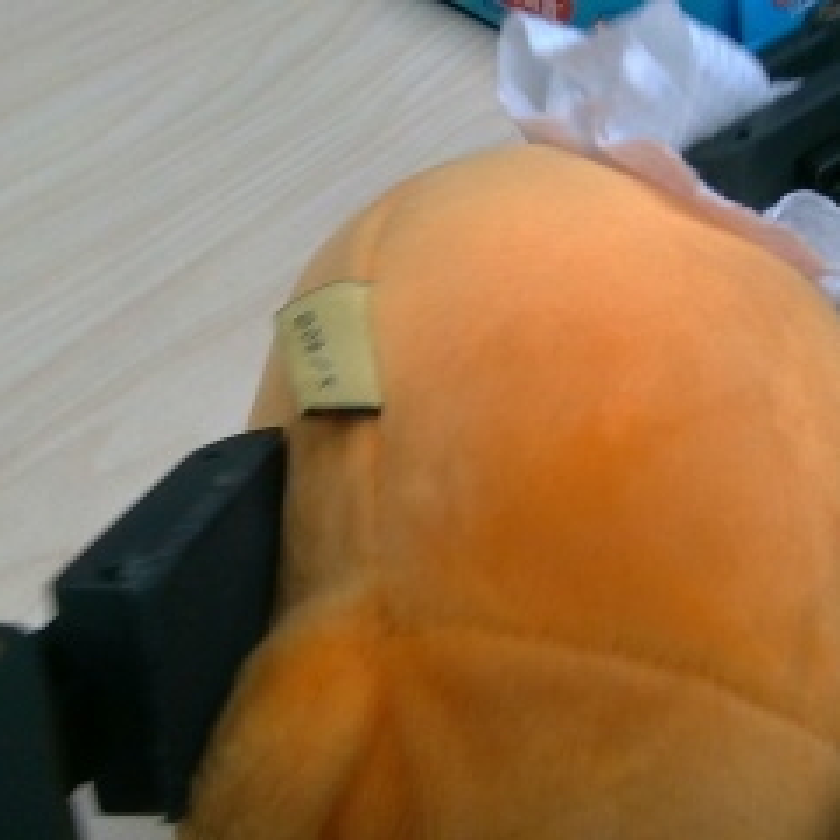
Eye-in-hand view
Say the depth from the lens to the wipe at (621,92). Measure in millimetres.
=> The depth is 116 mm.
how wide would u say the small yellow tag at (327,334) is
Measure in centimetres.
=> roughly 1.0 cm
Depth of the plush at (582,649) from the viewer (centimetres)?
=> Around 6.9 cm.
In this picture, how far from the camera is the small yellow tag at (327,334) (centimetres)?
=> About 8.6 cm.
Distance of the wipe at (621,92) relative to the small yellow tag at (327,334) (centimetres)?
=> About 6.3 cm.
